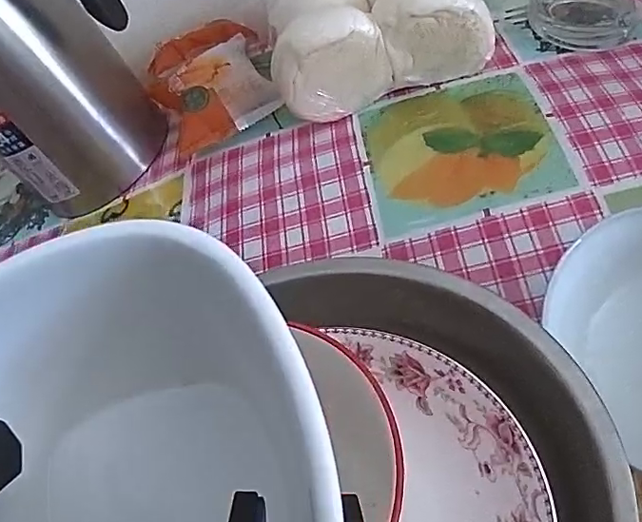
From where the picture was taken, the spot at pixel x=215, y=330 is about 5 inches away.
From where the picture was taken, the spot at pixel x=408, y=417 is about 9 inches away.
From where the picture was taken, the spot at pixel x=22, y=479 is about 5 inches away.
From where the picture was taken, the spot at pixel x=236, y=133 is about 16 inches away.
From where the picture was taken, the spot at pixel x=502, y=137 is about 13 inches away.
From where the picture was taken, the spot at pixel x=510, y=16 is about 16 inches away.
